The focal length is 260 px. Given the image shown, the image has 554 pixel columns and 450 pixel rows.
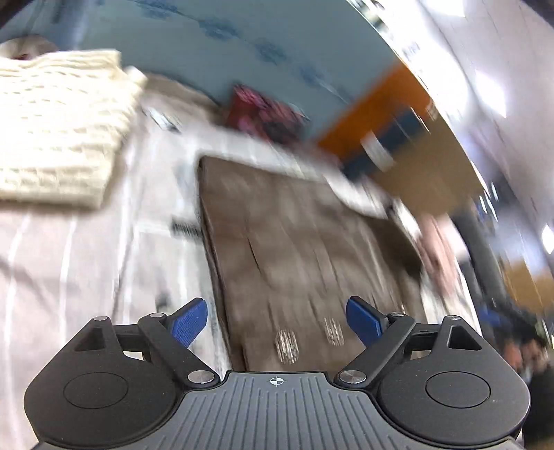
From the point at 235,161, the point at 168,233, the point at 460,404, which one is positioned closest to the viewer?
the point at 460,404

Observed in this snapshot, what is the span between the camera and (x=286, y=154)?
42.1 cm

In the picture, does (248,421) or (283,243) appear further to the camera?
(283,243)

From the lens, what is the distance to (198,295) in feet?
0.65

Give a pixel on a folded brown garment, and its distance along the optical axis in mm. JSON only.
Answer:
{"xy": [294, 249], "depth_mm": 281}

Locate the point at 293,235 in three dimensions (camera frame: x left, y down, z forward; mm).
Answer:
(-17, -3, 291)

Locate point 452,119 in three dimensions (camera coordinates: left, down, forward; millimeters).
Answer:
(-3509, -2395, 3925)

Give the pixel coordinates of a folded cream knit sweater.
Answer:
[59, 128]

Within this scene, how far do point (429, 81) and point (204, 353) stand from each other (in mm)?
4990

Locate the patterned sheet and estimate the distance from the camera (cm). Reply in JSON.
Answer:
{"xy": [87, 260], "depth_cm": 14.8}

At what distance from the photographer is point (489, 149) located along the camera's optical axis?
397.0cm

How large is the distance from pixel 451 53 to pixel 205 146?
4.93 metres

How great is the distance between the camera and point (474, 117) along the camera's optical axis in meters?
3.86

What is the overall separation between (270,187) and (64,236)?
22.5cm

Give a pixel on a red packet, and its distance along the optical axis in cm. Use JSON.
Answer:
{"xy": [260, 111], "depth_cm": 36.9}

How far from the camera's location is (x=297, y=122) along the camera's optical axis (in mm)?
416

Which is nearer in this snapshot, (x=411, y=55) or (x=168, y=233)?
(x=168, y=233)

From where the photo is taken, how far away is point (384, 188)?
677 mm

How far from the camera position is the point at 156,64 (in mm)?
256

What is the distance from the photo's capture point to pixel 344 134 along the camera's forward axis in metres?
0.54

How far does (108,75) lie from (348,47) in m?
0.34
